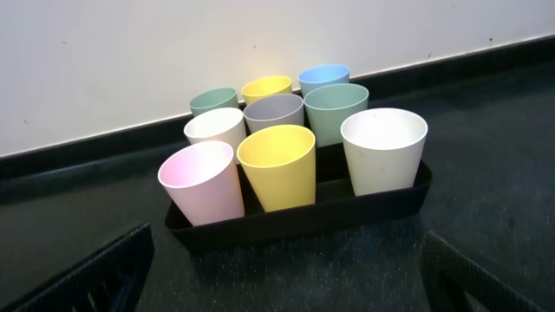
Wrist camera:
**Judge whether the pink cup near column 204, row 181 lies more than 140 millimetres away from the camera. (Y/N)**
Y

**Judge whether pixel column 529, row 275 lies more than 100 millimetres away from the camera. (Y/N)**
Y

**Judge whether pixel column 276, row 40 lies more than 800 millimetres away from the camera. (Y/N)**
N

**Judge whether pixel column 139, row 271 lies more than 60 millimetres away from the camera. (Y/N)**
Y

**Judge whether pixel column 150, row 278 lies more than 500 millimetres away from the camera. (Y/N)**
N

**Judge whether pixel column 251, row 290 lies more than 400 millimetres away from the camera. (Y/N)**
N

